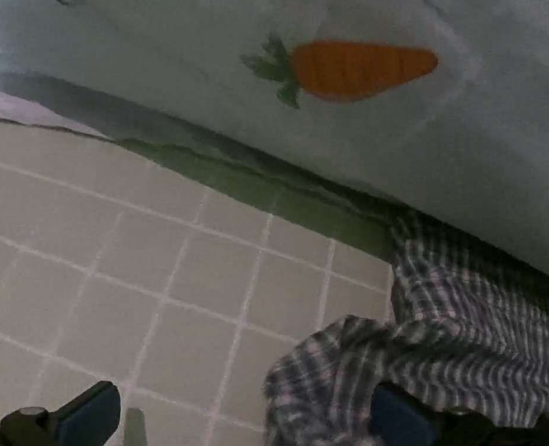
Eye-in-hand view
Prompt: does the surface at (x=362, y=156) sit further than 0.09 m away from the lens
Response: Yes

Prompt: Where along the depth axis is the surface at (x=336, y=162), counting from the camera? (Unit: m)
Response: 0.224 m

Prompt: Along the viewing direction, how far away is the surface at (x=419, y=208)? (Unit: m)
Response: 0.229 m

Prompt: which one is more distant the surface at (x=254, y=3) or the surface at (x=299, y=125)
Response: The surface at (x=299, y=125)

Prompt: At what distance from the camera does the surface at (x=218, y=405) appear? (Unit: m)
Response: 0.158 m

